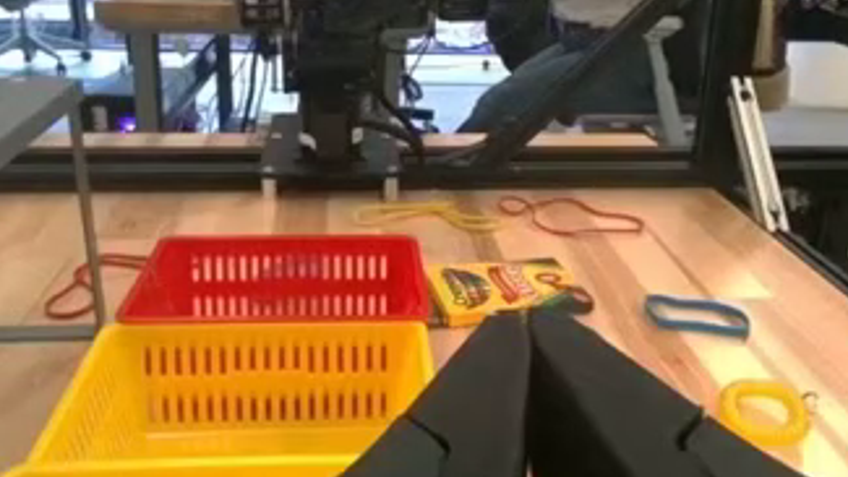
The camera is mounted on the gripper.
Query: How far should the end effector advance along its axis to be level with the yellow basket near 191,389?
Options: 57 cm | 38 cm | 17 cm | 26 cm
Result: 26 cm
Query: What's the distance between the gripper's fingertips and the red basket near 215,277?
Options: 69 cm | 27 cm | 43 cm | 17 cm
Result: 43 cm
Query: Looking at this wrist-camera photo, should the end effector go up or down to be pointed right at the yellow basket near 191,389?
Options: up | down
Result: down
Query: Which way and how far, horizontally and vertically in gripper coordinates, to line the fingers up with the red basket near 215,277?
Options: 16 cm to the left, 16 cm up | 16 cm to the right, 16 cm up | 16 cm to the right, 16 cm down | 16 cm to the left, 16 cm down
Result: 16 cm to the left, 16 cm down
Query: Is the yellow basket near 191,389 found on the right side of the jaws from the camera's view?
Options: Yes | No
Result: No
